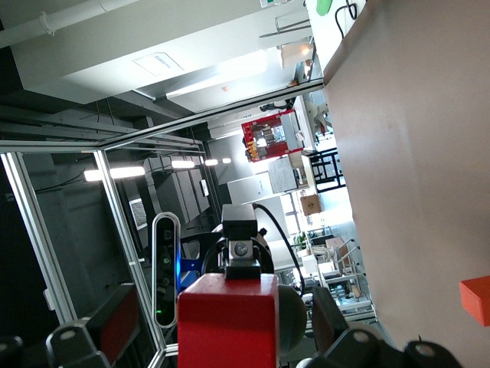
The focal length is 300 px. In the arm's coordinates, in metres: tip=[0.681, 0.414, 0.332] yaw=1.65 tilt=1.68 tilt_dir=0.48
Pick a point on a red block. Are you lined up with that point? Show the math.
Red block: pixel (227, 323)
Going straight down, the gripper lands at: (242, 290)
Error right in the image ~ -0.001 m
Error up in the image ~ 0.018 m (measured in the arm's xy plane; from this camera angle, the point appears below the landing spot)
Image right, in the arm's axes = (cos(yaw), sin(yaw)) = (cos(1.65), sin(1.65)) = (-0.079, 0.997)
Image up, in the arm's axes = (-sin(yaw), cos(yaw)) = (-0.997, -0.079)
Move = error right * image right + error up * image up = -0.001 * (-0.079, 0.997) + 0.018 * (-0.997, -0.079) = (-0.018, -0.002) m
New position = tip + move = (0.681, 0.414) + (-0.018, -0.002) = (0.663, 0.412) m
Distance to move = sqrt((-0.018)**2 + (-0.002)**2) = 0.018 m
Lined up (within 0.02 m)? 0.018 < 0.02, so yes
